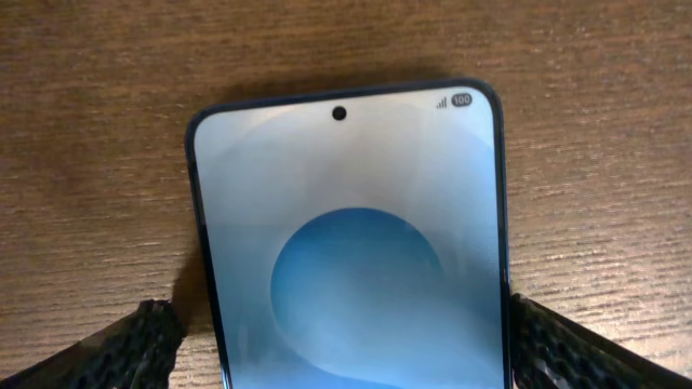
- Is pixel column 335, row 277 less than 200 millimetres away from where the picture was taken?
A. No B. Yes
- B
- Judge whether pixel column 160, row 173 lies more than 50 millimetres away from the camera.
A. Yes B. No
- A
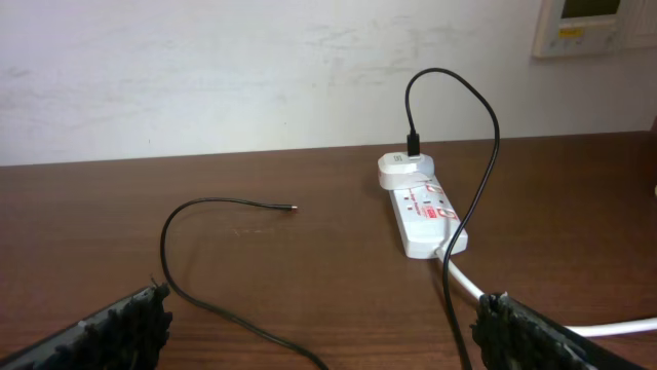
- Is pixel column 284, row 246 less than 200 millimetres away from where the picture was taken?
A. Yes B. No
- B
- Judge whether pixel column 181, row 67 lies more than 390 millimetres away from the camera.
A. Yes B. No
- A
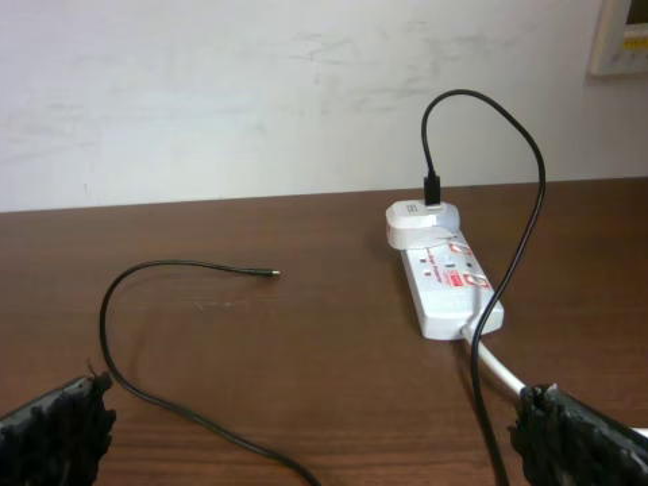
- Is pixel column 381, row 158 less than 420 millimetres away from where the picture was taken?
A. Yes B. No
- B
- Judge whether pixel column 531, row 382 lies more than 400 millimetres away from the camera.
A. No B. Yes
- A
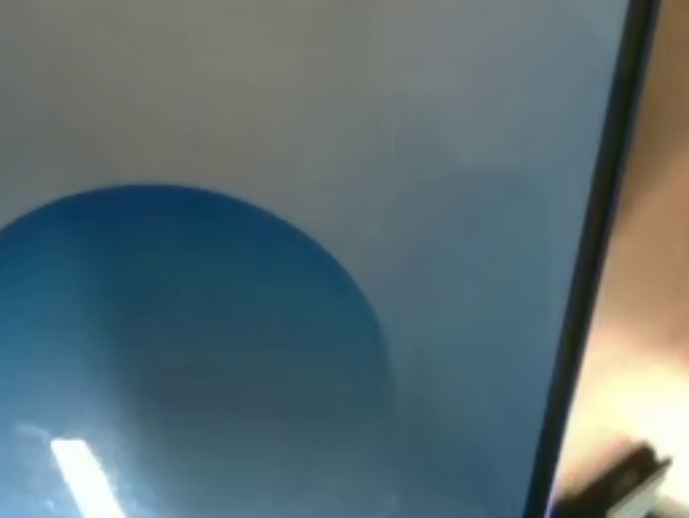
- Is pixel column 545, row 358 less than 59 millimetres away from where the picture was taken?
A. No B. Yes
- A
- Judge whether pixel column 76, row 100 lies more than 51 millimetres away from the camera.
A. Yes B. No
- A
